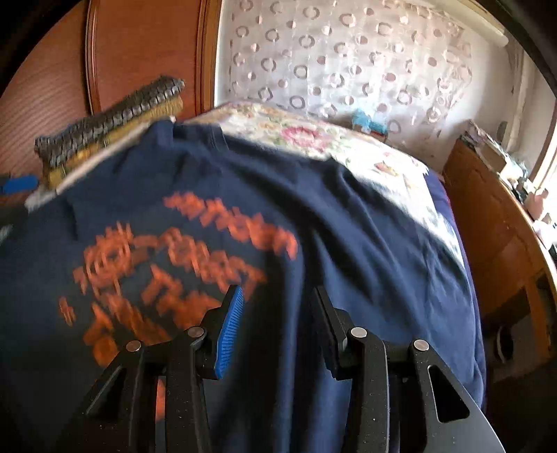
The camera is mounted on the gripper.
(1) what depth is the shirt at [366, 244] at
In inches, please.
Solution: 7.1 in
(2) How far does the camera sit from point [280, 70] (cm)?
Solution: 153.4 cm
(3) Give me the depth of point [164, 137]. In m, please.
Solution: 0.271 m
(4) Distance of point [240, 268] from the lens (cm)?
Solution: 15.8 cm
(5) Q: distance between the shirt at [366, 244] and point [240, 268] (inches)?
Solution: 4.3 in
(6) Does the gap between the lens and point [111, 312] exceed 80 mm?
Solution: yes
